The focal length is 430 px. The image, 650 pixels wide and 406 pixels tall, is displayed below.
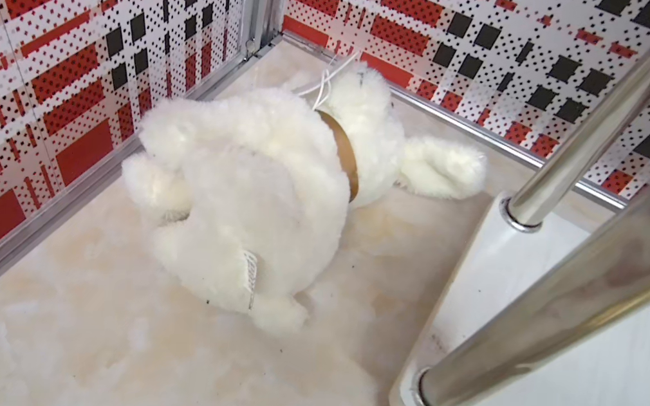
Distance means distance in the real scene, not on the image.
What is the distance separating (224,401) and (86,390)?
0.093m

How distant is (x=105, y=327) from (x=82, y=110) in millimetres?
198

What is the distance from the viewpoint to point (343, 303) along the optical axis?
35.1 centimetres

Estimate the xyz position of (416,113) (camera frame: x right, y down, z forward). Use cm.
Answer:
(9.5, -9.2, 52.8)

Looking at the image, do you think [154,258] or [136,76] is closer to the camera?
[154,258]

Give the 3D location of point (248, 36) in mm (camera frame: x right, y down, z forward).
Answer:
(-104, -202, 573)

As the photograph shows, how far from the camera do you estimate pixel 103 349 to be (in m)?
0.274

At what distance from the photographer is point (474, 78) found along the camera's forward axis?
55.3 centimetres

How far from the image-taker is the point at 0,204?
325 mm

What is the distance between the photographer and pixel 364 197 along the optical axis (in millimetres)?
366

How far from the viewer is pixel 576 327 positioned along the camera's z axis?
0.177 m

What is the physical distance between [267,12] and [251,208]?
0.383 metres

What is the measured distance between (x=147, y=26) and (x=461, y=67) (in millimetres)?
352

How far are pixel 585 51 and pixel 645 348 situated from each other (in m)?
0.290

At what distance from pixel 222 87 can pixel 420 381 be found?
36.5cm

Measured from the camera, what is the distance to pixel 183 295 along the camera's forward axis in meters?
0.316

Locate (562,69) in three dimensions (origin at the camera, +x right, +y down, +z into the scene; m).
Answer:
(0.232, -0.124, 0.516)

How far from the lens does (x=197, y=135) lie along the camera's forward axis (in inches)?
10.29

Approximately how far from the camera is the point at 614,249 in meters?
0.160

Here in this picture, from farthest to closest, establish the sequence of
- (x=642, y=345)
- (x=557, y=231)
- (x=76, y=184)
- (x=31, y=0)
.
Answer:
1. (x=76, y=184)
2. (x=557, y=231)
3. (x=642, y=345)
4. (x=31, y=0)

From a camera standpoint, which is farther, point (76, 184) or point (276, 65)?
point (276, 65)

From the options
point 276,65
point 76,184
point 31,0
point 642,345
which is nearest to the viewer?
point 31,0
